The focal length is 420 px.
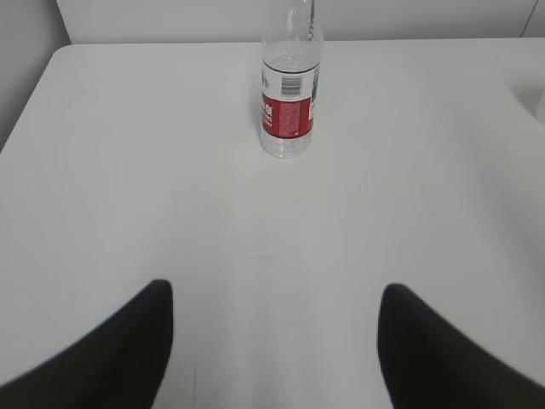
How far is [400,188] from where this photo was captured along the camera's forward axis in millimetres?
469

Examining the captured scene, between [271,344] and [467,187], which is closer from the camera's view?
[271,344]

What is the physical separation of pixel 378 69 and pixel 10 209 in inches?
20.60

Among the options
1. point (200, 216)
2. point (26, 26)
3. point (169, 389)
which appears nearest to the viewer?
point (169, 389)

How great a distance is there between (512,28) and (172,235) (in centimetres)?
71.3

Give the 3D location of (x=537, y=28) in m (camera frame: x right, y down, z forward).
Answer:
(0.479, -0.292, 0.762)

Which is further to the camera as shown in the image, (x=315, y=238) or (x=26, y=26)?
(x=26, y=26)

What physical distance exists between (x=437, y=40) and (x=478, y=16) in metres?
0.103

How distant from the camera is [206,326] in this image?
0.357 meters

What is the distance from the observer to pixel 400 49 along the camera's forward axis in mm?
686

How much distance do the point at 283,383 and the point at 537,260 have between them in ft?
0.889

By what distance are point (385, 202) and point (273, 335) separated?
192 millimetres

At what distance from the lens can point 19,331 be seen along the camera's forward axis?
0.353 m

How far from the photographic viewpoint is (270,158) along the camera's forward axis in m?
0.504

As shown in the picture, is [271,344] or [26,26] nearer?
[271,344]

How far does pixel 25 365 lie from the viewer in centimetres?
33.4

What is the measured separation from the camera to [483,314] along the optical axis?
14.43 inches

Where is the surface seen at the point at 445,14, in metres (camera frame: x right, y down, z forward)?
(0.299, -0.303, 0.729)

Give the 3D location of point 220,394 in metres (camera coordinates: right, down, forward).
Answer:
(-0.040, 0.155, 0.320)

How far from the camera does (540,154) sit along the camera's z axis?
50.9cm

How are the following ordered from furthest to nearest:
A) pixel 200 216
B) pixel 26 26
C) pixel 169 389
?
1. pixel 26 26
2. pixel 200 216
3. pixel 169 389

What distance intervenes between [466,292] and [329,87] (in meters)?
0.347

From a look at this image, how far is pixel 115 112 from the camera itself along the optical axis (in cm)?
56.4
